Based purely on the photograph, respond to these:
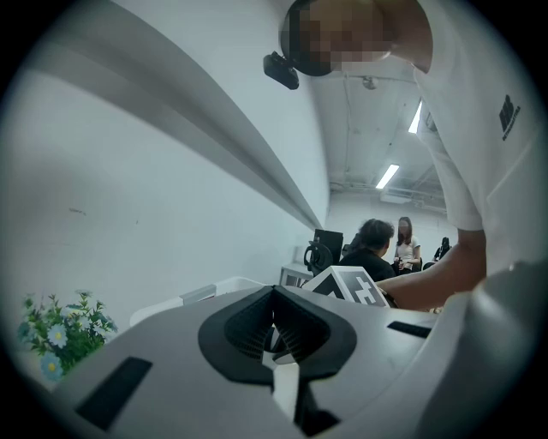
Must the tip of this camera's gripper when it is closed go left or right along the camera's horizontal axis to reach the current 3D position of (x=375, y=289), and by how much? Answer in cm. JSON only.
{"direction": "right", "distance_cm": 11.0}

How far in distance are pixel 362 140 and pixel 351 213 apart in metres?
2.773

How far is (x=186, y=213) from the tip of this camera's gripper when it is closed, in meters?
0.452

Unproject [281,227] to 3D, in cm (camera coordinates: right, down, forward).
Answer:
(6.4, 6.7, 123.7)

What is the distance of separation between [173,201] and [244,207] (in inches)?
15.23

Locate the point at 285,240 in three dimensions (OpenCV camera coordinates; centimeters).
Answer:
(11.6, 21.2, 136.9)

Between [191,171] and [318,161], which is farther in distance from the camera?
[318,161]

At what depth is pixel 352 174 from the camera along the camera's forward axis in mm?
3690

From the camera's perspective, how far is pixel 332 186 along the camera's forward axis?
181.98 inches

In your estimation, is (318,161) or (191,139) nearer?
(191,139)

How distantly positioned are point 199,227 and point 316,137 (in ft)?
6.297

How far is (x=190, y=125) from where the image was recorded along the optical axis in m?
0.357

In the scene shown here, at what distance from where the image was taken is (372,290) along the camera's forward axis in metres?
0.117

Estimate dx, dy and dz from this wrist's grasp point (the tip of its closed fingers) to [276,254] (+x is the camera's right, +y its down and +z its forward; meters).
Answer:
(0.014, 0.265, 1.097)

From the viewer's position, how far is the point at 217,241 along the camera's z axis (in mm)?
563

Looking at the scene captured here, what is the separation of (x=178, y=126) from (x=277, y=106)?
1.773 feet

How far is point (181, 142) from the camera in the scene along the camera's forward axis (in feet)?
1.146

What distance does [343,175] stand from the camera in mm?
3798

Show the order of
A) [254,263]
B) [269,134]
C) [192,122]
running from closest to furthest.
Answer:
[192,122]
[269,134]
[254,263]

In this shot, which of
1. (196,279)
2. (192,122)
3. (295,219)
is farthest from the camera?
(295,219)

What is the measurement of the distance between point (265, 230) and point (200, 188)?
1.923 ft

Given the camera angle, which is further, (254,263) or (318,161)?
(318,161)

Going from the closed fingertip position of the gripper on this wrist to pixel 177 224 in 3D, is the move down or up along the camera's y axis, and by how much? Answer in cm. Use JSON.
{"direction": "up", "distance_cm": 4.1}

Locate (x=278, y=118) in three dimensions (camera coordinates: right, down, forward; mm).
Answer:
(22, -565, 609)

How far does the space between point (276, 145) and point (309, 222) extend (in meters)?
2.087

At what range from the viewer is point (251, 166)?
2.362 feet

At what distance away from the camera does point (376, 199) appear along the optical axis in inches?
164.83
